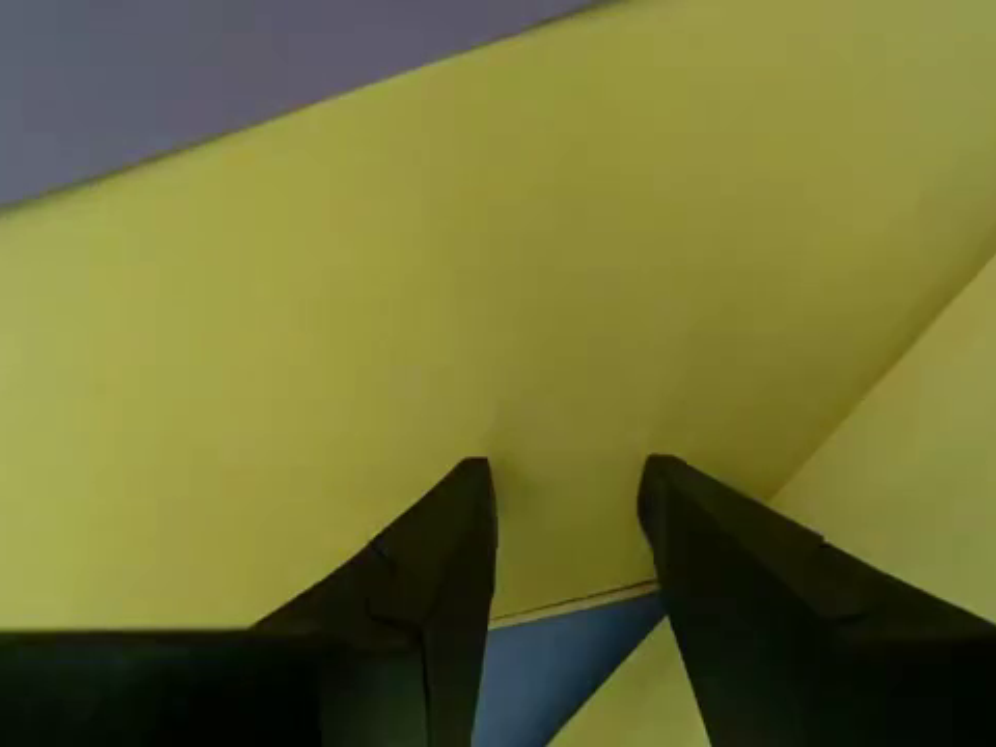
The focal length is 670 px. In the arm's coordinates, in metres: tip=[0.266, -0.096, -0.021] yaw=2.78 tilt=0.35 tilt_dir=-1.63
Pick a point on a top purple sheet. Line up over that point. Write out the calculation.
Top purple sheet: at (25, 94)
Going straight down, the gripper lands at: (587, 491)
Offset right in the picture ≈ -0.079 m
Offset up in the picture ≈ 0.060 m
Picture right, in the arm's axes = (cos(yaw), sin(yaw)) = (cos(2.78), sin(2.78)) = (-0.935, 0.354)
Picture up, in the arm's axes = (-sin(yaw), cos(yaw)) = (-0.354, -0.935)
Move = offset right × picture right + offset up × picture up = -0.079 × (-0.935, 0.354) + 0.060 × (-0.354, -0.935) = (0.053, -0.084) m
Target = tip + move = (0.266, -0.096) + (0.053, -0.084) = (0.319, -0.180) m
Length of the move = √(0.053² + (-0.084)²) = 0.099 m
Lined up before the move (within 0.02 m)? 0.099 ≥ 0.02, so no
